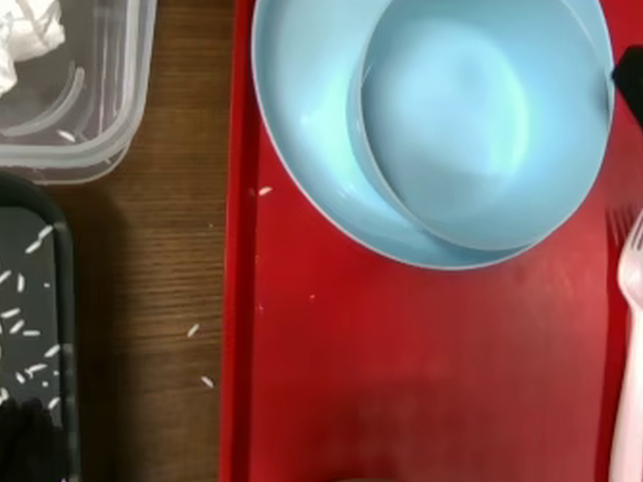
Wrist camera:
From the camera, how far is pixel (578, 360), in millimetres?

324 millimetres

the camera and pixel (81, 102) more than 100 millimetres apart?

yes

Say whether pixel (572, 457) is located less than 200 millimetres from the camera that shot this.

no

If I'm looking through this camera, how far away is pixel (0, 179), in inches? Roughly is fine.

9 inches

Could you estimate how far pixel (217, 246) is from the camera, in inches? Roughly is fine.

11 inches

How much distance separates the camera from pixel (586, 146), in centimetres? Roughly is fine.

30 centimetres

